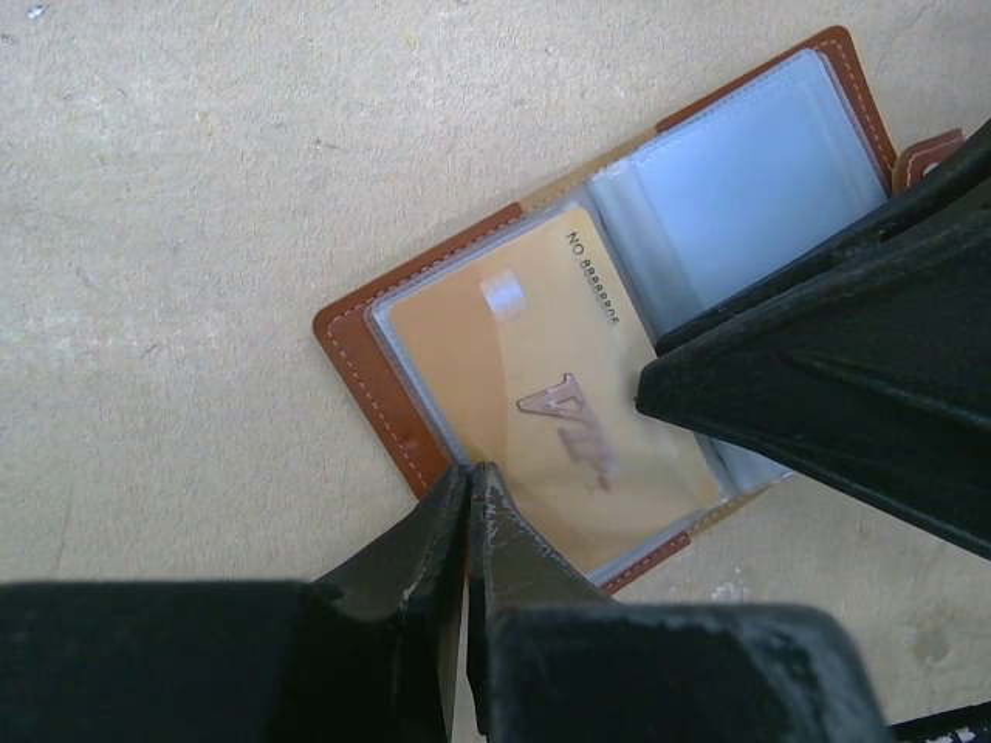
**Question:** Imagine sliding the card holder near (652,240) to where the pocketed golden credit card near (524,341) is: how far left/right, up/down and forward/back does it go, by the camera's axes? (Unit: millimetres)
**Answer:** 34 left; 27 down; 9 back

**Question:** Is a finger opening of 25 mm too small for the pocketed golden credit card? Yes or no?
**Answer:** Yes

